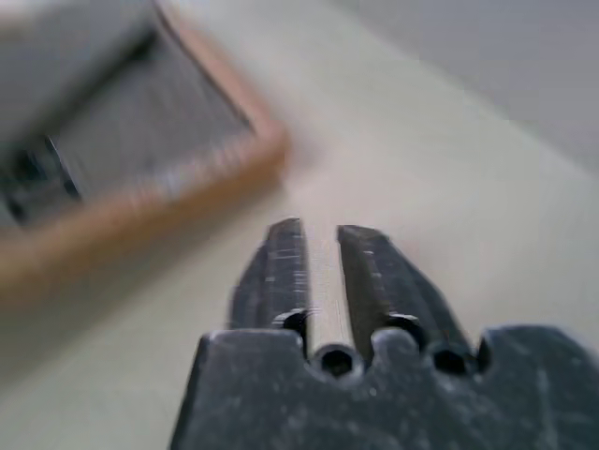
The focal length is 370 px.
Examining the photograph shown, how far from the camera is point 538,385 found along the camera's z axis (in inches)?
1.94

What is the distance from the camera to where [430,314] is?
0.067 meters

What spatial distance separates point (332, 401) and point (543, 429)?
25mm

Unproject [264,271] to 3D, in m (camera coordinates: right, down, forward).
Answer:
(-0.006, 0.010, 0.076)

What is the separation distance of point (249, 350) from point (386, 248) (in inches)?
1.63

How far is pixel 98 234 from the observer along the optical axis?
0.153 m

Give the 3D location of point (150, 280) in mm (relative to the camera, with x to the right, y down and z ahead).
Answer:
(-63, 24, 161)

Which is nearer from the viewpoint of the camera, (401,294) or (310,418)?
(310,418)

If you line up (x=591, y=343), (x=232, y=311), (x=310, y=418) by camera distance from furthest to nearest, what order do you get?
(x=591, y=343) → (x=232, y=311) → (x=310, y=418)

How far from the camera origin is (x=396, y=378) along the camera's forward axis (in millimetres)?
51

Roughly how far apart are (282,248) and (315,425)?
43mm

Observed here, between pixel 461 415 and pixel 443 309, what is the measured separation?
2.5 centimetres

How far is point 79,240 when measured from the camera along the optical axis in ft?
0.495

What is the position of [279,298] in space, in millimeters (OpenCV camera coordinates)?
(-3, 14, 68)

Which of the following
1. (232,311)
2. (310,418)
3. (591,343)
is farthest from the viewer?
(591,343)

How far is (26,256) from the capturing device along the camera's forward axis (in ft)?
0.482

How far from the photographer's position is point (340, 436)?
0.044m

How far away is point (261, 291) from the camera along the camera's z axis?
0.232 feet

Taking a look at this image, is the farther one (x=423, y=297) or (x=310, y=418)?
(x=423, y=297)

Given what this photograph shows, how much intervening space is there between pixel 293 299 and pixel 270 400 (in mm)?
22

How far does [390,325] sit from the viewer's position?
0.214 feet

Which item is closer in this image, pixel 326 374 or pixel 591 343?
pixel 326 374

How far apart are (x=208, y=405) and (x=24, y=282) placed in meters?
0.143
